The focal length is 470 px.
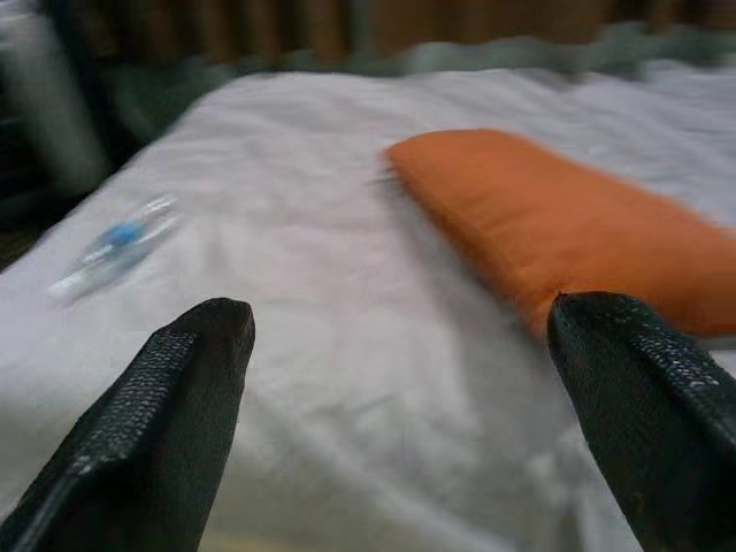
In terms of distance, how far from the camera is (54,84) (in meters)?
0.853

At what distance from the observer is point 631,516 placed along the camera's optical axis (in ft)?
0.236

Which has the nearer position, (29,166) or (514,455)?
(514,455)

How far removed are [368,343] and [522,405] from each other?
160mm

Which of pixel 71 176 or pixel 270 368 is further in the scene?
pixel 71 176

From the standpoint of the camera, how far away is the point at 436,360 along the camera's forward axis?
453 mm

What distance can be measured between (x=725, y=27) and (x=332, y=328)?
1.003 metres

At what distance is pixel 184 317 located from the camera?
8.7cm

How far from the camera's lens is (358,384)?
0.444m

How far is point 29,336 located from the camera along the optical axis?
525 millimetres

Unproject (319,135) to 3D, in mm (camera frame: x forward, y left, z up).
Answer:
(884, 98, 270)

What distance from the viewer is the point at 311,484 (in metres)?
0.416

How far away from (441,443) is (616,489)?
349 mm

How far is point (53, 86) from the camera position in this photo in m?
0.851

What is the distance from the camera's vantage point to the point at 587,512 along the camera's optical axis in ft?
1.143

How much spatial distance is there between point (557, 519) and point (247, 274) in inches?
16.47

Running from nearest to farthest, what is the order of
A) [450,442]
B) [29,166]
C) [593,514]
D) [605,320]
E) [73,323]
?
[605,320]
[593,514]
[450,442]
[73,323]
[29,166]

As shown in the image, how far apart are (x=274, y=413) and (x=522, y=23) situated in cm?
97.6

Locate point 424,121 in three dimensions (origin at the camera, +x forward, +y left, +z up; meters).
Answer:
(0.901, -0.106, 0.303)

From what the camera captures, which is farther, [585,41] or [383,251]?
[585,41]

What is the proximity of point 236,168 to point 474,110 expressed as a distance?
48.3 cm

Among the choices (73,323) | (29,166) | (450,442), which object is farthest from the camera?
(29,166)

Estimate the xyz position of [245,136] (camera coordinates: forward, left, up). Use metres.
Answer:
(0.907, 0.245, 0.276)
